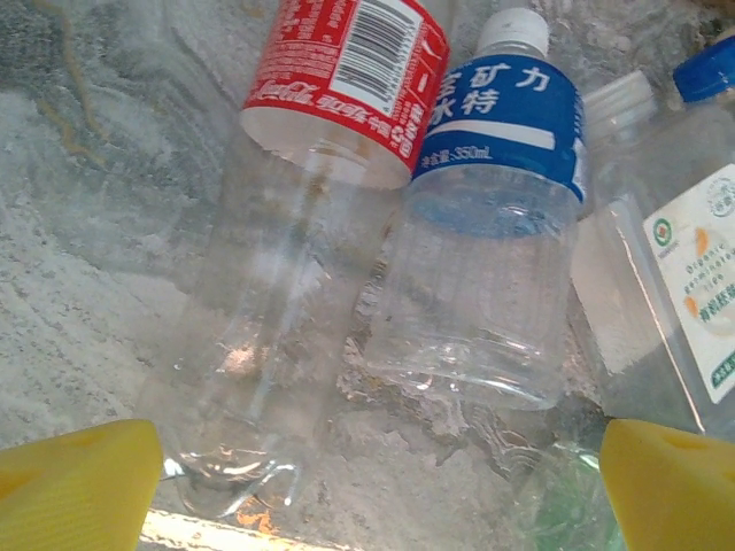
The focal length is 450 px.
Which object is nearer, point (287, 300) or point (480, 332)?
point (480, 332)

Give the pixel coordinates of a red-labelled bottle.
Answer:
(310, 172)

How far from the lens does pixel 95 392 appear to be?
16.5 centimetres

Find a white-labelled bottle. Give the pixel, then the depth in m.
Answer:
(689, 264), 0.187 m

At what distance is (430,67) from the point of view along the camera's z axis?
14.3 cm

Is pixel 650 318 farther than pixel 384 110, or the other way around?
pixel 650 318

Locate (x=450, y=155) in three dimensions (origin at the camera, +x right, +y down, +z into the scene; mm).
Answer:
(26, -41, 153)

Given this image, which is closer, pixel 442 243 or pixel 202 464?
pixel 442 243

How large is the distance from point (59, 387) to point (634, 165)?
0.236m

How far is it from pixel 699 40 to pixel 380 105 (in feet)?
0.778

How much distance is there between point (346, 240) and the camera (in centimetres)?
19.3

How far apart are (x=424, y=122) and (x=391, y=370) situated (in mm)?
82

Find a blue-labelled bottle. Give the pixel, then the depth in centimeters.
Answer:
(488, 230), 14.4 centimeters

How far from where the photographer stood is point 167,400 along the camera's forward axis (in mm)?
173

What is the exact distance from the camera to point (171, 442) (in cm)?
17.3

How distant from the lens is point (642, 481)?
79 mm

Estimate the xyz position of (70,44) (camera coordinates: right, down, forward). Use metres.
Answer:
(-0.109, -0.084, 0.160)

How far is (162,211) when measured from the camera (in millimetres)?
171

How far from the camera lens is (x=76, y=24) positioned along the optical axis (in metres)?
0.161

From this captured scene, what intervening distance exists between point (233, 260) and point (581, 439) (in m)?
0.197
